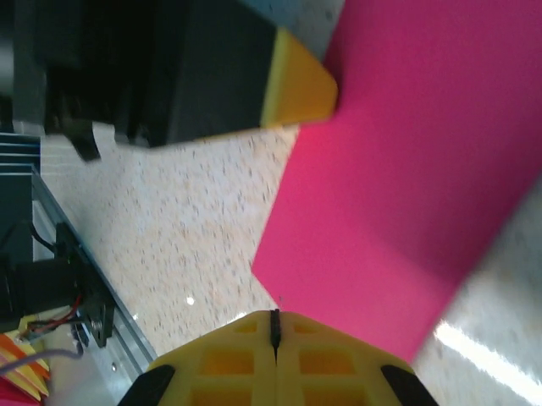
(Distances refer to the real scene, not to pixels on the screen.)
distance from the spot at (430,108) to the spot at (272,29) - 6.2 cm.
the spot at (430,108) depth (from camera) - 11.6 cm.
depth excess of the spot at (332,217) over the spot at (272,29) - 3.8 cm.
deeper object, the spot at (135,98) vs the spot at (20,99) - The spot at (135,98).
